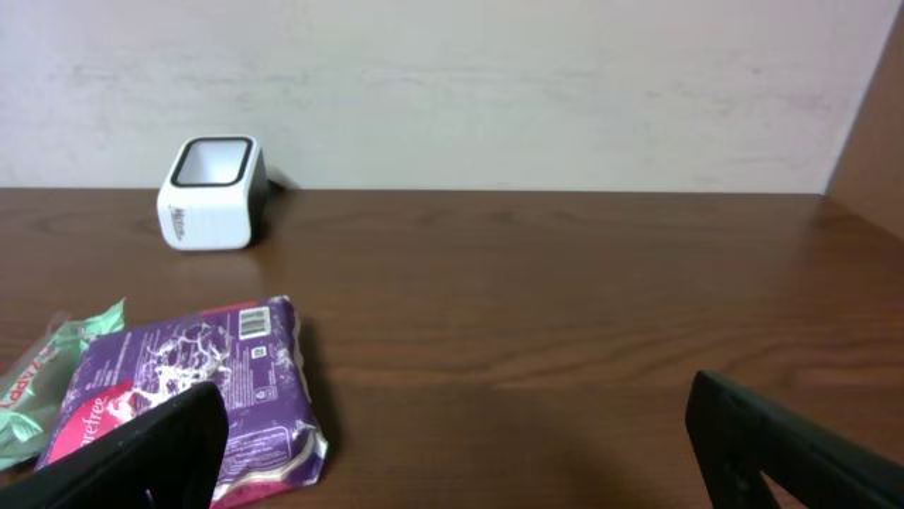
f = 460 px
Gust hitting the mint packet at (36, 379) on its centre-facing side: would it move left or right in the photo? left
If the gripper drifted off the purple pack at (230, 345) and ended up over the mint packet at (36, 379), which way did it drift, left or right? left
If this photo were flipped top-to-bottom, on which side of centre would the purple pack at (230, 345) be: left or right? left
